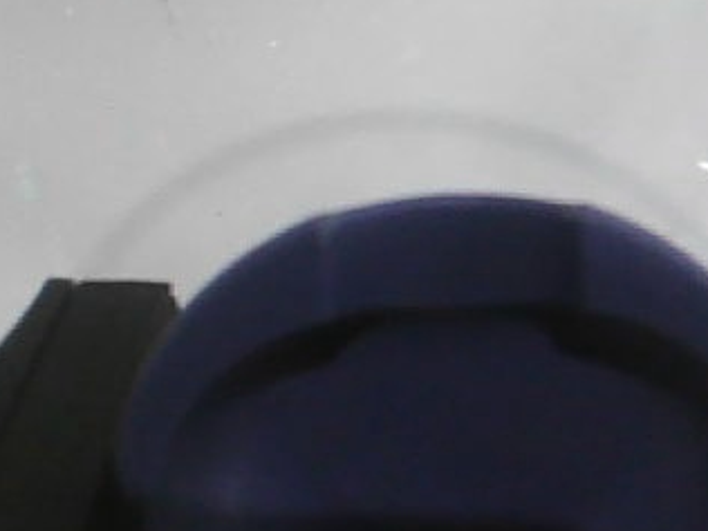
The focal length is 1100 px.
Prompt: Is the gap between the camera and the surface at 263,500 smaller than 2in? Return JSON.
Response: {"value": false}

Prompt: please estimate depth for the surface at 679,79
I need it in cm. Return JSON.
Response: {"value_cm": 23}

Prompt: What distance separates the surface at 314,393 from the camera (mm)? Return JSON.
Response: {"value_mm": 87}

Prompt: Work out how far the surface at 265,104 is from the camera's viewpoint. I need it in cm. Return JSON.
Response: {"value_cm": 24}

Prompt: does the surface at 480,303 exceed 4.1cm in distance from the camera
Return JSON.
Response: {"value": true}

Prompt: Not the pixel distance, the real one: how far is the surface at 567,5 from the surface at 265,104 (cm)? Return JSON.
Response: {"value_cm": 7}

